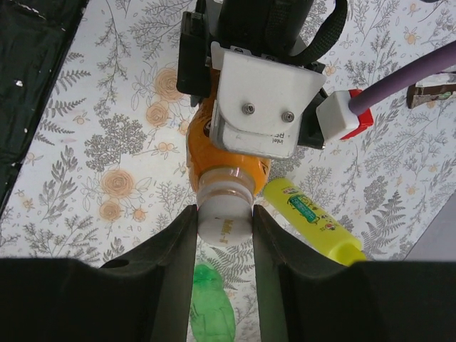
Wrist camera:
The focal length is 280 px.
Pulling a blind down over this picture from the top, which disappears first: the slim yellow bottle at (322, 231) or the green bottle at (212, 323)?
the slim yellow bottle
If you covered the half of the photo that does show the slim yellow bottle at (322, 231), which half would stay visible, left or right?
left
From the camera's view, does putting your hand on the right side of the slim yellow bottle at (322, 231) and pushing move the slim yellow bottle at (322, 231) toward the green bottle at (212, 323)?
yes
